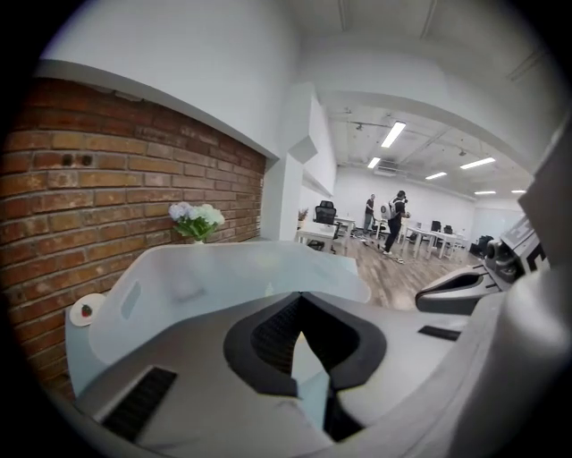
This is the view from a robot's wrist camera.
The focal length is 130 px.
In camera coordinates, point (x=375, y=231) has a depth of 15.0 feet.
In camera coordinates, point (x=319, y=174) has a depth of 7.6 feet.
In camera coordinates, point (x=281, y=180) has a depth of 3.3 feet.
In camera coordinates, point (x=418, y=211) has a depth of 13.2 feet.
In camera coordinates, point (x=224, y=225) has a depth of 2.5 feet.
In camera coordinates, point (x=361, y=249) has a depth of 10.9 feet.
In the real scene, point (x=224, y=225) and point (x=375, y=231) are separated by 16.9 feet, point to point.
